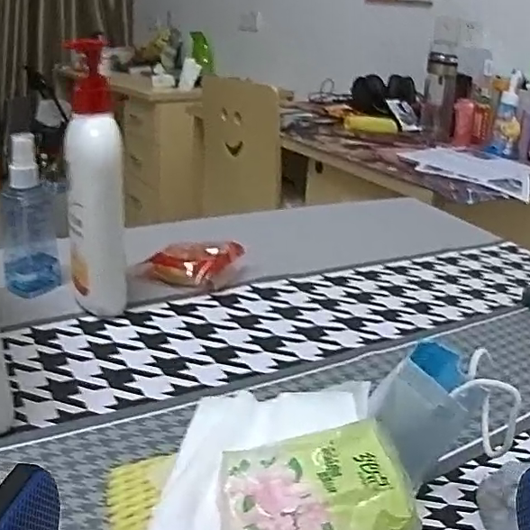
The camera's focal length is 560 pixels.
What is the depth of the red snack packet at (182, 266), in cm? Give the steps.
Actual size: about 7.2 cm
Edges: (147, 268), (234, 264)
Size in the image = sqrt((234 - 147)^2 + (268 - 264)^2) = 87 px
Distance = focal length * actual size / size in the image = 560 * 7.2 / 87 = 46.3 cm
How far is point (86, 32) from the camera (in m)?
3.245
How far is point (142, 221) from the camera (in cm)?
207.1
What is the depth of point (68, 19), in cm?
314.0
